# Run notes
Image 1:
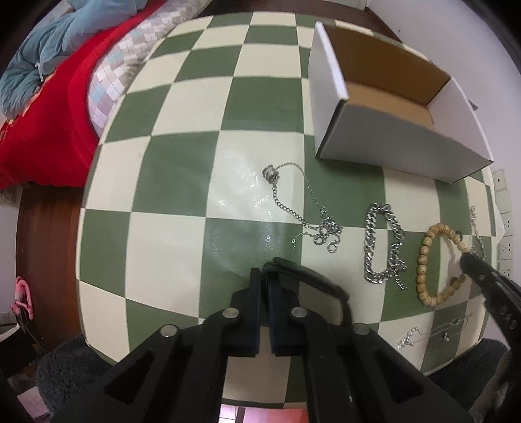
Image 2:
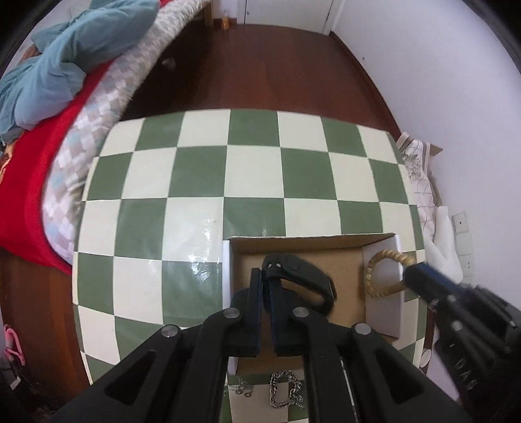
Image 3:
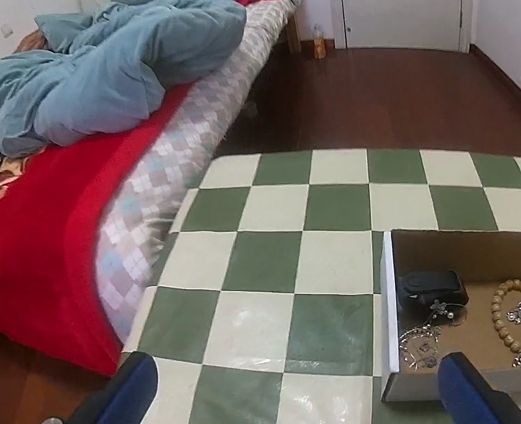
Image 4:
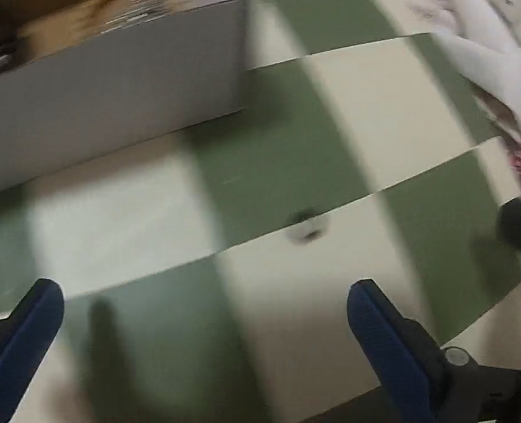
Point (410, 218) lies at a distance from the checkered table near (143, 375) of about 14 centimetres.
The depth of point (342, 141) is 17 centimetres.
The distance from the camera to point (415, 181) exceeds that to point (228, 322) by 3 centimetres.
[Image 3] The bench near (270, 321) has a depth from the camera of 31 centimetres.
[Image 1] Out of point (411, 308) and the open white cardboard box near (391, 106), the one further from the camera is the open white cardboard box near (391, 106).
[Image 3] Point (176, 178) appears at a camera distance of 53 centimetres.
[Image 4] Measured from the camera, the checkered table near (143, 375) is 13 centimetres away.
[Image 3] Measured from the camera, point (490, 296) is 27 centimetres away.
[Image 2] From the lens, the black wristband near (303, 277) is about 12 centimetres away.
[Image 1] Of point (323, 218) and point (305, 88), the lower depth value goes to point (323, 218).
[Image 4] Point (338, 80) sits 18 centimetres from the camera.
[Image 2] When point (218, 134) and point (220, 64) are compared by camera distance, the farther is point (220, 64).
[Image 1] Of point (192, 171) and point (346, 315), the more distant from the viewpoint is point (192, 171).
